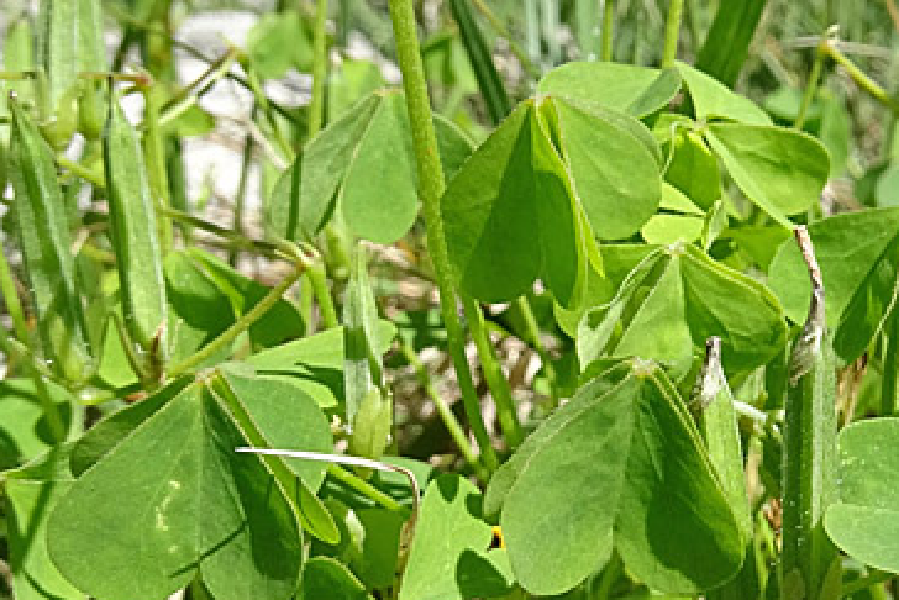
distance from camera to the elongated seed capsule at column 811, row 472: 0.113 m
the clover-like leaf at column 181, row 512 depth value: 0.121 m
distance from the elongated seed capsule at column 811, row 472 to the clover-like leaf at column 181, row 512: 0.035 m
the spot at column 873, row 472 depth estimate: 0.120 m
